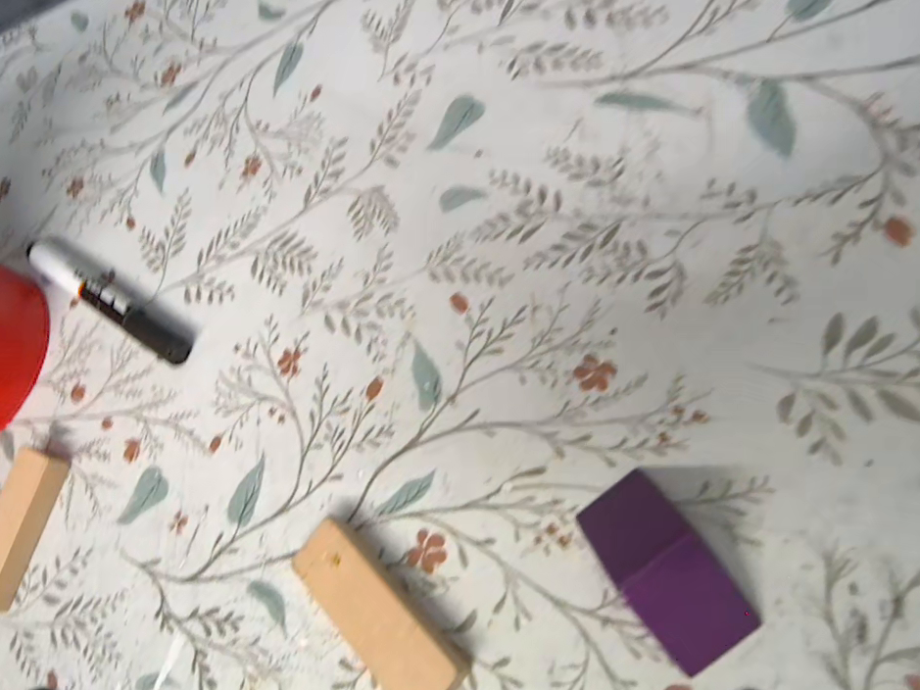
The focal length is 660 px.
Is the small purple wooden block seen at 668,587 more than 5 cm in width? No.
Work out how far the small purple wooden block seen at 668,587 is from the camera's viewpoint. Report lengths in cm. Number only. 19.8
